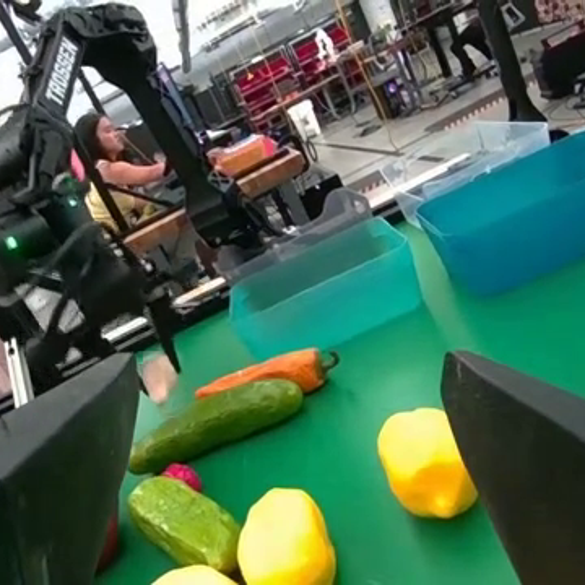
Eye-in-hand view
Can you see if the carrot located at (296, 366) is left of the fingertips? nope
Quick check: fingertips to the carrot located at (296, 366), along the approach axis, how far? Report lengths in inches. 13.1
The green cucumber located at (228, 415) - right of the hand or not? nope
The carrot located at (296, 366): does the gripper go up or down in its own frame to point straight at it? down
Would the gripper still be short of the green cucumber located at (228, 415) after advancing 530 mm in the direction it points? nope
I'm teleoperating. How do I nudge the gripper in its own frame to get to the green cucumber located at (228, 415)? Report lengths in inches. 0.6 left, 7.8 down and 11.5 forward
